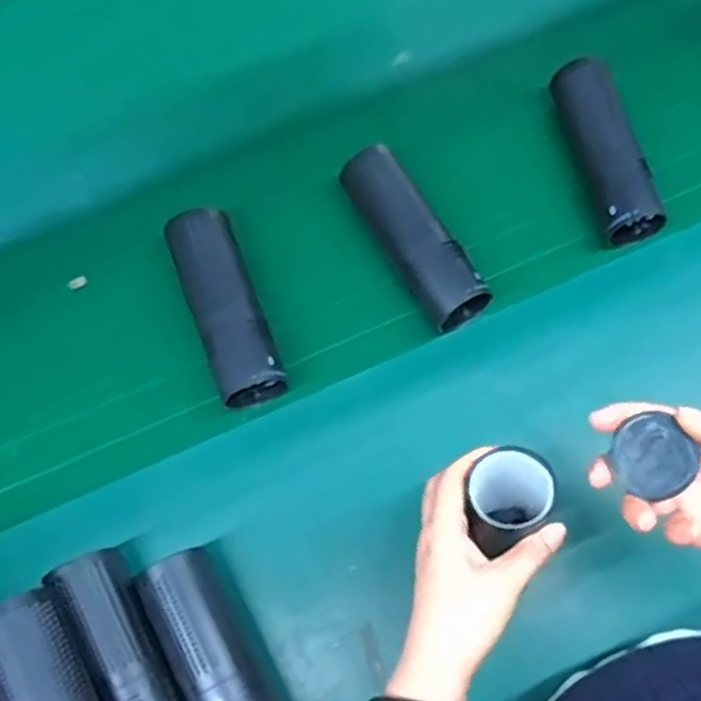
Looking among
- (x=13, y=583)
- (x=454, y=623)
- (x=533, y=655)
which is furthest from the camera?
(x=13, y=583)

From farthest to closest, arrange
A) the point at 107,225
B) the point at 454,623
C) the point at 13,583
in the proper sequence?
1. the point at 107,225
2. the point at 13,583
3. the point at 454,623

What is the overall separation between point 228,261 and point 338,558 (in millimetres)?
261

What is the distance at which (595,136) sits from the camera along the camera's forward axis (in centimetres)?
63.9

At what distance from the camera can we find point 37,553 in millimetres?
627

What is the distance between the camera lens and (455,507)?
1.407ft

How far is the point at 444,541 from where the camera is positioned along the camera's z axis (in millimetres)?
419

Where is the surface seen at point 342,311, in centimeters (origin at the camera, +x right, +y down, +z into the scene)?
(-0.4, -3.3, 66.6)

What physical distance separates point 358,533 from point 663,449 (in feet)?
0.935

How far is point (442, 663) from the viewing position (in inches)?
15.41

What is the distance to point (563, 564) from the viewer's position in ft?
1.886

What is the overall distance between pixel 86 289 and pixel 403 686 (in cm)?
45.8

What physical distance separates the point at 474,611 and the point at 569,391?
26.9cm

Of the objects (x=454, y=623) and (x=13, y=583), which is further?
(x=13, y=583)

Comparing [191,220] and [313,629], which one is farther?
[191,220]

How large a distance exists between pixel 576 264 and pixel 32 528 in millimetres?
508

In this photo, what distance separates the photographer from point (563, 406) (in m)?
0.608

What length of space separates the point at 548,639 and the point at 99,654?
0.331 m

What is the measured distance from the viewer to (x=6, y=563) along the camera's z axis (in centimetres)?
62.4

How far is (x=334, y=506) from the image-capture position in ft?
2.009

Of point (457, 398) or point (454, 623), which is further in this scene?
point (457, 398)

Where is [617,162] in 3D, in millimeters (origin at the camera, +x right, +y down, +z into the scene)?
(230, -162, 622)

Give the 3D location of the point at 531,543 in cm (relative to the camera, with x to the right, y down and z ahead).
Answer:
(10.7, 11.4, 41.8)
